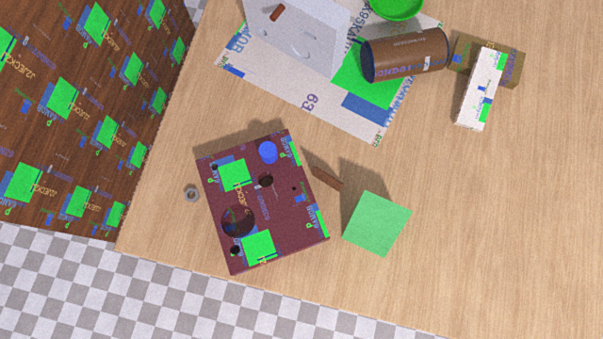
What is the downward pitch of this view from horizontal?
~74°
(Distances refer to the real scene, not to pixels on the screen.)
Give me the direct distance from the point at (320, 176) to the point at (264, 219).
~10.3 cm
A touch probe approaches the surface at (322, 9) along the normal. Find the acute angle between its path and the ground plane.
~90°
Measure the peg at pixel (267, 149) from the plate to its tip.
~2.6 cm
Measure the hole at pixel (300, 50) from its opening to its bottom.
~0.3 cm
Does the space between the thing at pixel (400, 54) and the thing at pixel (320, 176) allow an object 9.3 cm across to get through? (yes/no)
yes
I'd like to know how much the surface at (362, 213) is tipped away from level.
~50°
